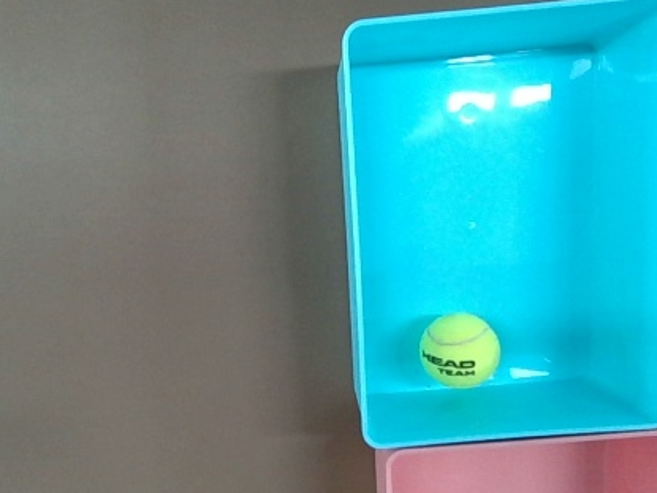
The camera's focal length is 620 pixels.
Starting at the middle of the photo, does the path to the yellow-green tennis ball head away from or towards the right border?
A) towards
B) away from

A

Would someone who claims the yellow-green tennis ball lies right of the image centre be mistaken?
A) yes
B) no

B

